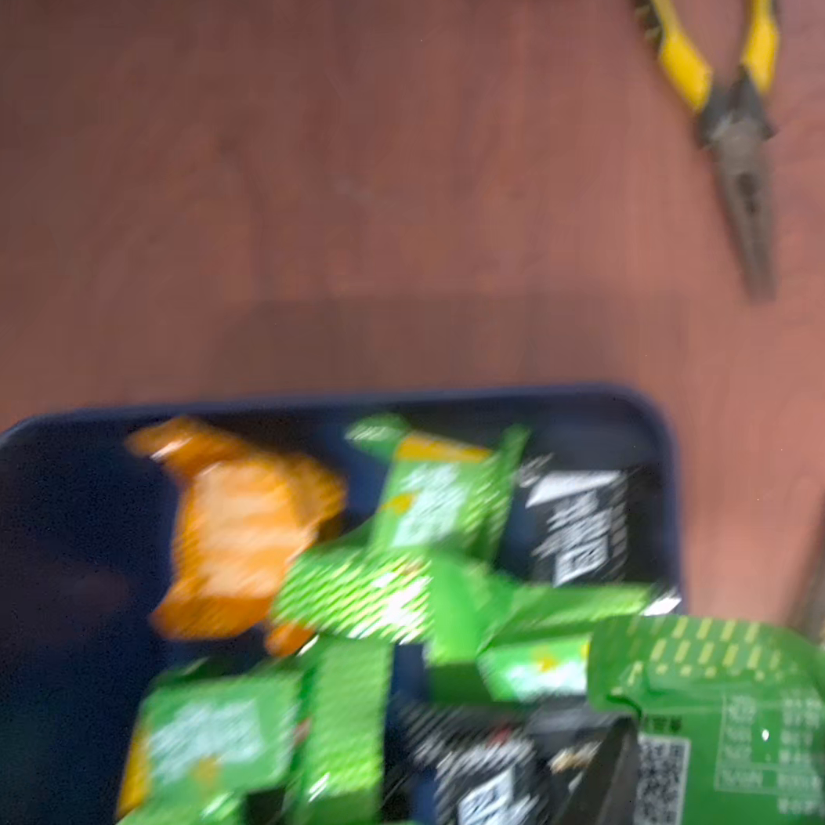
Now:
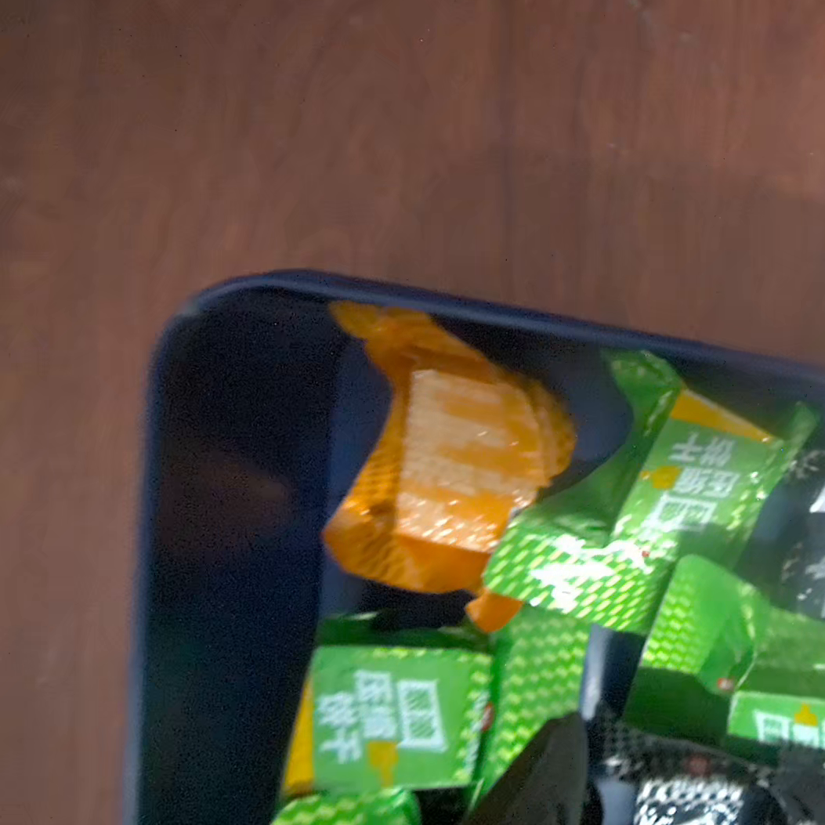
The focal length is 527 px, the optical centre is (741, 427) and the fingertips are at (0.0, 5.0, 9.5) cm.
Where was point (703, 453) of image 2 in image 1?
[431, 478]
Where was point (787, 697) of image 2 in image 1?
[529, 650]
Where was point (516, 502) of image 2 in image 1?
[292, 551]
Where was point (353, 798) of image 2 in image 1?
[179, 808]
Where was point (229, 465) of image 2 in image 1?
[68, 573]
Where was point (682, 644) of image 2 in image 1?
[455, 634]
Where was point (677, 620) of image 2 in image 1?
[440, 613]
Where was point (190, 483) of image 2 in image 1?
[32, 591]
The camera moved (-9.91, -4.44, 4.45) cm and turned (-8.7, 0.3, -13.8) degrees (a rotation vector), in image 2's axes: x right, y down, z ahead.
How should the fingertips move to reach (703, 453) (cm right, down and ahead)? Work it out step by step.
Same point in image 1: (431, 478)
Lens distortion: small
Corrected for the turn = (431, 478) rotated by (8.7, -0.3, 13.8) degrees = (431, 322)
Parallax in x = 431 − 703 = -272 px
Pixels from centre = 431 − 741 = -310 px
Depth = (focal length × move right − pixels from centre × move ahead) ÷ parallax = (527 × (-9.91) − (-310) × 4.45) ÷ (-272) = (-5222.57 − (-1379.5)) ÷ (-272) = -3843.07 ÷ (-272) = 14.1 cm
Right of the camera = (x − centre x) × depth ÷ focal length = (703 − 741) × 14.1 ÷ 527 = -1.0 cm
Down from the camera = (y − centre y) × depth ÷ focal length = (453 − 427) × 14.1 ÷ 527 = 0.7 cm
Offset = (right, down, depth) − fingertips = (-1.0, 0.7, 14.1) − (0.0, 5.0, 9.5) = (-1.0, -4.3, 4.6) cm
Is that point where the fingertips would close? no
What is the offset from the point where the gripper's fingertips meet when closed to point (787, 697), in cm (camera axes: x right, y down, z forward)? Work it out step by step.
Same point in image 1: (529, 650)
Lens distortion: small
Corrected for the turn = (529, 650) rotated by (8.7, -0.3, 13.8) degrees = (499, 508)
Parallax in x = 499 − 787 = -288 px
Pixels from centre = 499 − 741 = -242 px
Depth = (focal length × move right − pixels from centre × move ahead) ÷ parallax = (527 × (-9.91) − (-242) × 4.45) ÷ (-288) = (-5222.57 − (-1076.9)) ÷ (-288) = -4145.67 ÷ (-288) = 14.4 cm
Right of the camera ≈ 1.2 cm
Down from the camera ≈ 6.9 cm
Offset = (right, down, depth) − fingertips = (1.2, 6.9, 14.4) − (0.0, 5.0, 9.5) = (1.2, 1.9, 4.9) cm
Is that point where the fingertips would close? no
